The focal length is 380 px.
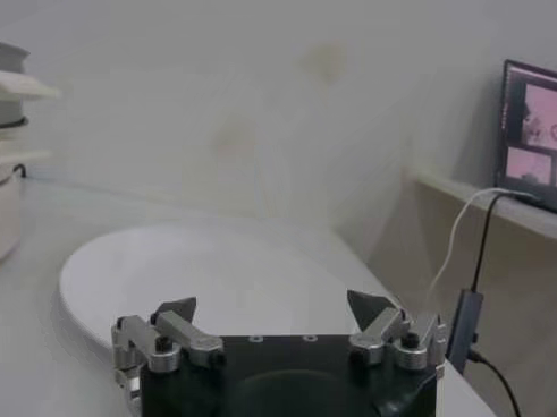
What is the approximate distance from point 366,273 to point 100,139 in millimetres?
533

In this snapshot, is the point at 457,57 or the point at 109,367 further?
the point at 457,57

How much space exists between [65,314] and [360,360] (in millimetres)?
296

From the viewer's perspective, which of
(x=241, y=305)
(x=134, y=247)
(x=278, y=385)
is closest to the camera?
(x=278, y=385)

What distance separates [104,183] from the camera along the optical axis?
69.8 cm

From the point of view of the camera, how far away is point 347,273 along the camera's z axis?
0.583 meters

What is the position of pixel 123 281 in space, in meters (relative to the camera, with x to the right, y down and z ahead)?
(-0.168, 0.079, 0.393)

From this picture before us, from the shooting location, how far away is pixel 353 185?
2.593ft

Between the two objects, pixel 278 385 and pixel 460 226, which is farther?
pixel 460 226

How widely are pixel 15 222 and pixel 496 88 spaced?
0.877 metres

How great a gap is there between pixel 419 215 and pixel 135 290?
64.3cm

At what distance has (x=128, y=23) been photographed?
0.664m

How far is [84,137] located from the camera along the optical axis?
67.4cm

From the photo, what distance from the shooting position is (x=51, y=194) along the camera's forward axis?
0.626 m

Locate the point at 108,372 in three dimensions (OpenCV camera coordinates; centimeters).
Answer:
(-13.1, 12.6, 27.7)

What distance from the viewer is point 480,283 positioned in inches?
34.61

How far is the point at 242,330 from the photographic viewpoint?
1.188ft

